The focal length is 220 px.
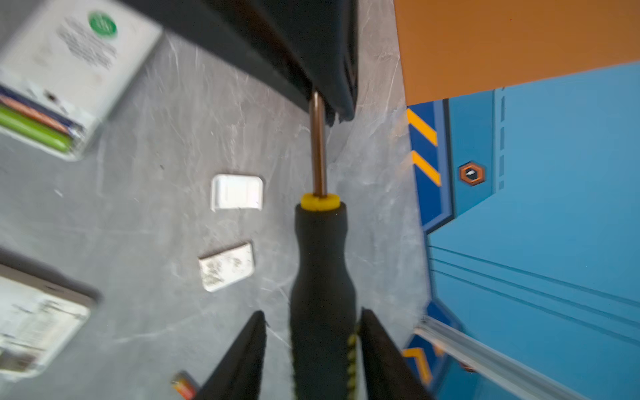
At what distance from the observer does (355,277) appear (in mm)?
409

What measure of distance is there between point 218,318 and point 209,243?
0.279ft

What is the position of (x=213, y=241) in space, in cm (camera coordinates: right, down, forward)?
(-10.7, 4.8, 24.5)

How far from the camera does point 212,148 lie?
0.23 metres

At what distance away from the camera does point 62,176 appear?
0.17 m

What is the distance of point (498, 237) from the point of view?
0.43 metres

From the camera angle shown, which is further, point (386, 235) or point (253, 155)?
point (386, 235)

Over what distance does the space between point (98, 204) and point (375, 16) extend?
43.7cm

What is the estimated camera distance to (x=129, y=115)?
19.0 cm

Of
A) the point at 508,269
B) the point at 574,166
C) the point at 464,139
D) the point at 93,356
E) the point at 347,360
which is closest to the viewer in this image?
the point at 347,360

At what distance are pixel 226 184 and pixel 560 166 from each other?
46.8cm

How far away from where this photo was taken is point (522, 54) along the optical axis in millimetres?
309

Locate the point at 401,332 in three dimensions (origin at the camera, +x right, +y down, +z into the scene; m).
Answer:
(0.221, 0.321, 0.554)

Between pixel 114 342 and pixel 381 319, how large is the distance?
17.82 inches

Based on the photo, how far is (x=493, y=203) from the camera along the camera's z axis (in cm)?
41.7

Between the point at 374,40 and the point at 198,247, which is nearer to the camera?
the point at 198,247

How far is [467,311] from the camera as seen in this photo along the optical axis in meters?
0.56
